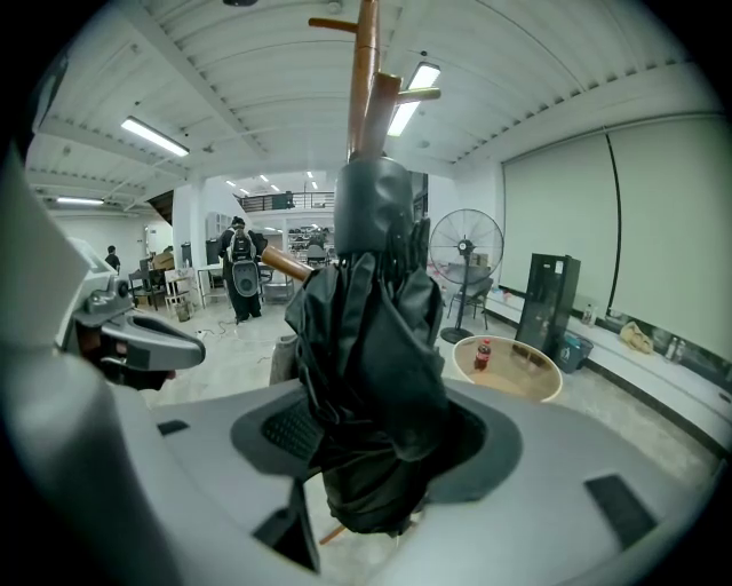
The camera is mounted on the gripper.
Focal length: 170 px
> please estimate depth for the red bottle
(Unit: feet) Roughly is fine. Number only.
2
